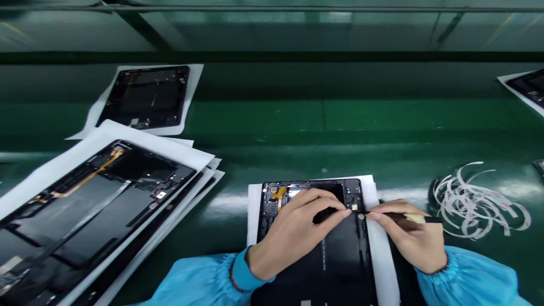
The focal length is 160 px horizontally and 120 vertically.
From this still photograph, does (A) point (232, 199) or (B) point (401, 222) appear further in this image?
(A) point (232, 199)

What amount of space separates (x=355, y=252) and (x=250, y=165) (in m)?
0.252

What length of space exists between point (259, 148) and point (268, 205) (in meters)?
0.146

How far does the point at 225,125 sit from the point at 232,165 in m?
0.120

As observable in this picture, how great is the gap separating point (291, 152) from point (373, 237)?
227 mm

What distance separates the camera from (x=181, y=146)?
0.331 meters

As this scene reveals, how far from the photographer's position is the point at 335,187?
0.231 metres

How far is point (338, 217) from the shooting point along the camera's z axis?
19.2 cm

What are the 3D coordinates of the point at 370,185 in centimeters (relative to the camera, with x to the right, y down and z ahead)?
(15.2, 6.9, 21.5)

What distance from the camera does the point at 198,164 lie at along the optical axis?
30.2 cm

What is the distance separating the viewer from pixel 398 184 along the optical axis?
0.216 metres

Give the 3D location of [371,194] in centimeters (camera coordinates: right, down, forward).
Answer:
(15.0, 8.6, 20.9)

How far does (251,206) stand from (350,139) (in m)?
0.229

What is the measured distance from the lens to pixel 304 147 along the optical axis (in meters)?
0.305

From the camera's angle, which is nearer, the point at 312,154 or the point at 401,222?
the point at 401,222

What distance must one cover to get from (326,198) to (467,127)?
363 mm

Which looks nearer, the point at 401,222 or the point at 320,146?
the point at 401,222

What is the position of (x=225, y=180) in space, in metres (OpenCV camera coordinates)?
(-0.076, 0.065, 0.330)

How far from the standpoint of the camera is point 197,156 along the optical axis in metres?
0.309

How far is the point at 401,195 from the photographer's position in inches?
8.23

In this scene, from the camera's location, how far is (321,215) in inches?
8.64
